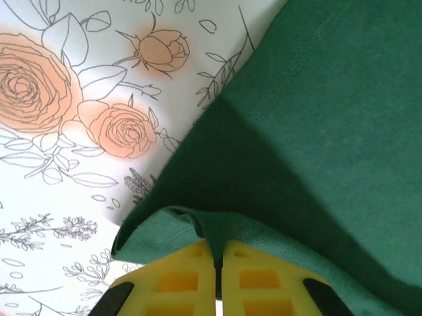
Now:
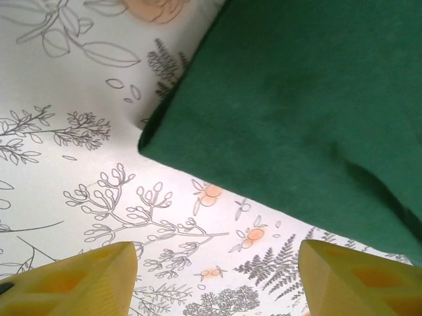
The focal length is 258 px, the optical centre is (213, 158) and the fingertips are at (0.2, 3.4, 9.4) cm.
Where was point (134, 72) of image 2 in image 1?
[113, 190]
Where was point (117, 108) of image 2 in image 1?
[102, 213]
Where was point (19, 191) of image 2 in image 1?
[29, 267]
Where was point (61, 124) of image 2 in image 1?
[59, 225]
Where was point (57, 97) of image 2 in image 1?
[54, 208]
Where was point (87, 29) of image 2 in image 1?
[75, 166]
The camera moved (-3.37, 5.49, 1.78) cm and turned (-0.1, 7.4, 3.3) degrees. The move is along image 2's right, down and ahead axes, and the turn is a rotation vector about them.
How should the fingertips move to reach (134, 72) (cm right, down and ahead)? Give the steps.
Same point in image 1: (113, 190)
Lens distortion: small
Without the rotation = (113, 190) rotated by (0.1, -7.4, -3.3) degrees = (75, 199)
Shift in y = 199 - 72 = 127 px
Pixels from centre = 199 - 158 = 41 px
Depth = (focal length * move down - pixels from centre * move ahead) / shift = (258 * 5.49 - 41 * 1.78) / 127 = (1416.42 - 72.98) / 127 = 1343.44 / 127 = 10.6 cm
Right of the camera = (x - centre x) * depth / focal length = (134 - 213) * 10.6 / 258 = -3.2 cm
Down from the camera = (y - centre y) * depth / focal length = (72 - 158) * 10.6 / 258 = -3.5 cm
From the fingertips = (right, down, depth) - fingertips = (-3.2, -3.5, 10.6) - (0.2, 3.4, 9.4) = (-3.4, -6.9, 1.2) cm
Between the fingers? no
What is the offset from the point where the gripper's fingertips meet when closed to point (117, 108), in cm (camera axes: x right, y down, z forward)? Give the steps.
Same point in image 1: (102, 213)
Lens distortion: small
Without the rotation = (102, 213) rotated by (0.1, -7.4, -3.3) degrees = (64, 224)
Shift in y = 224 - 108 = 116 px
Pixels from centre = 224 - 158 = 66 px
Depth = (focal length * move down - pixels from centre * move ahead) / shift = (258 * 5.49 - 66 * 1.78) / 116 = (1416.42 - 117.48) / 116 = 1298.94 / 116 = 11.2 cm
Right of the camera = (x - centre x) * depth / focal length = (117 - 213) * 11.2 / 258 = -4.2 cm
Down from the camera = (y - centre y) * depth / focal length = (108 - 158) * 11.2 / 258 = -2.2 cm
From the fingertips = (right, down, depth) - fingertips = (-4.2, -2.2, 11.2) - (0.2, 3.4, 9.4) = (-4.4, -5.6, 1.8) cm
Between the fingers? no
